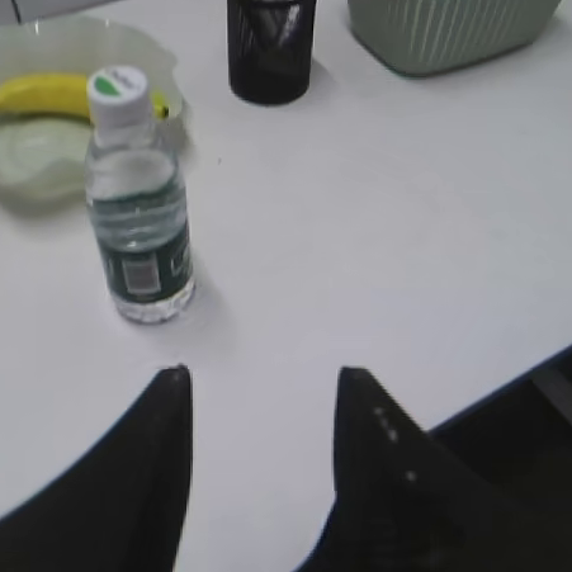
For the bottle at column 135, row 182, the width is 2.2 in.
